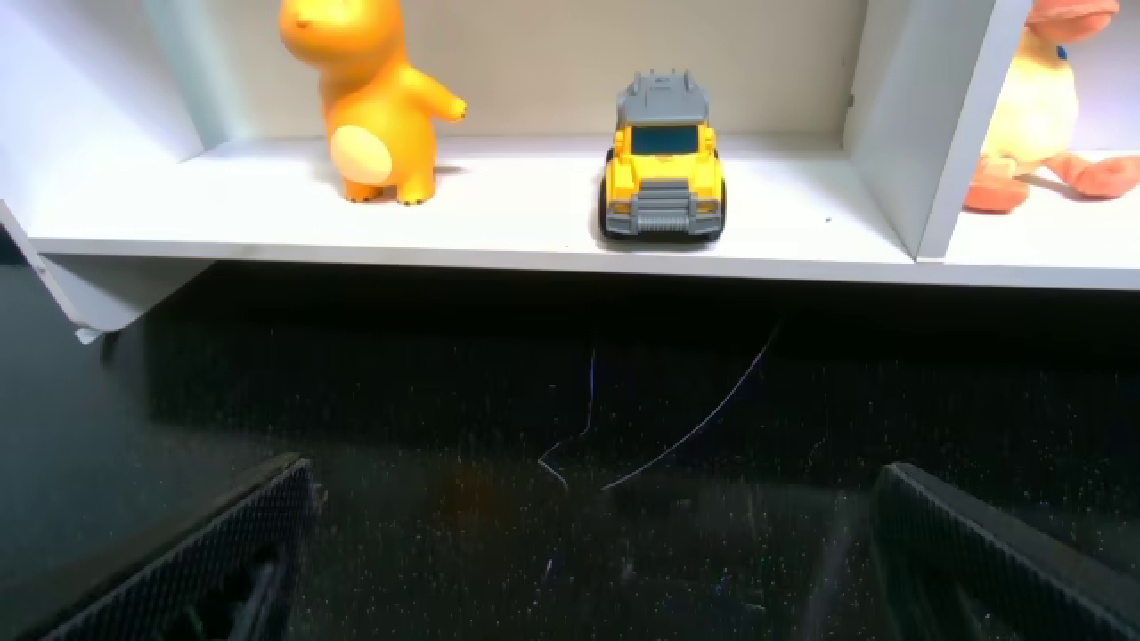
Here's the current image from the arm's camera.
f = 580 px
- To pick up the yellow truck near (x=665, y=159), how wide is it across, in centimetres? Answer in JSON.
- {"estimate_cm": 5.3}
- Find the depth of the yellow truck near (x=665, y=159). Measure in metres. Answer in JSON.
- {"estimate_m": 0.272}
